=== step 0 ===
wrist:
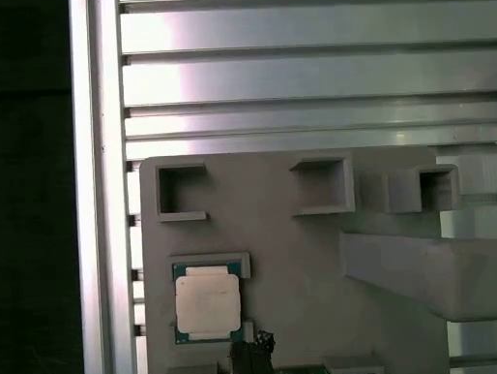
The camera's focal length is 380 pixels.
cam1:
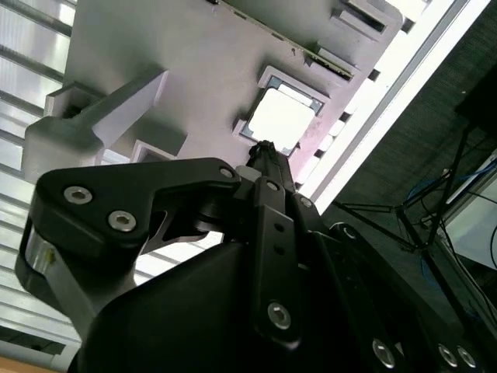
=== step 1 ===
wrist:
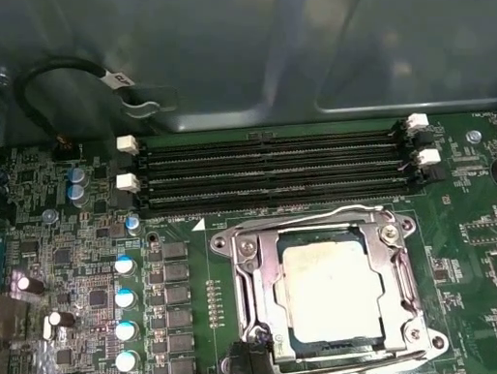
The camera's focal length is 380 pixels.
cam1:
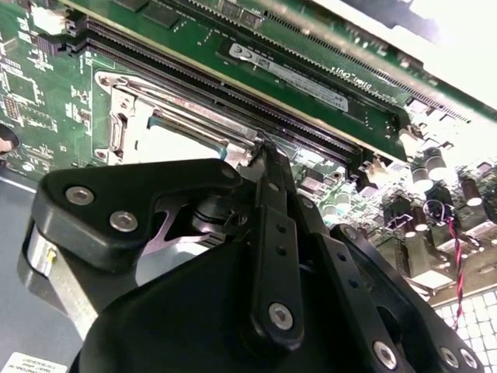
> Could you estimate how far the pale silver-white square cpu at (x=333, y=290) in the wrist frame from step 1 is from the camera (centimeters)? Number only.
17.5
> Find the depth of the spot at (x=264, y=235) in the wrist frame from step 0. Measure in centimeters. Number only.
27.6
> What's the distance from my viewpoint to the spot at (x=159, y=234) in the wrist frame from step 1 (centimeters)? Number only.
18.6
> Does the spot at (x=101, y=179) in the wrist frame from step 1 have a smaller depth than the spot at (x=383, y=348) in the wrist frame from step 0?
Yes
